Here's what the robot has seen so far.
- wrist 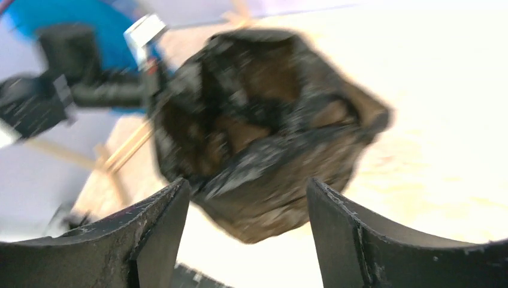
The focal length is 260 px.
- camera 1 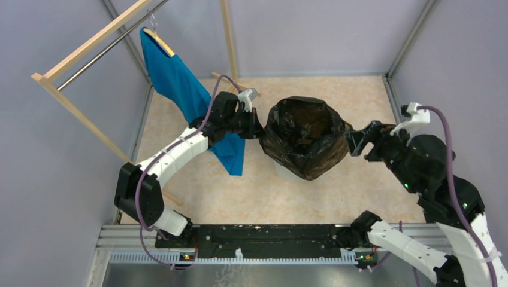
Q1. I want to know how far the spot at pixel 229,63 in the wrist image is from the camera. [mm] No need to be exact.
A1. approximately 349 millimeters

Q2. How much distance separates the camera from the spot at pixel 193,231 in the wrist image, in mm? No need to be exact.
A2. approximately 573 millimeters

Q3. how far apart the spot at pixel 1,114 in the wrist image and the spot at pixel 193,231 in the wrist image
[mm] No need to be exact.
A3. approximately 387 millimeters

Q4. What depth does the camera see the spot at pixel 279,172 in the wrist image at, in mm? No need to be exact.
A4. approximately 229 millimeters

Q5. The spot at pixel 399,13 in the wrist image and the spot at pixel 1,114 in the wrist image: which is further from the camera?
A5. the spot at pixel 399,13 in the wrist image

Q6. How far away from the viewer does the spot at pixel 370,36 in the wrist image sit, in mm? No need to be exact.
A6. approximately 601 millimeters

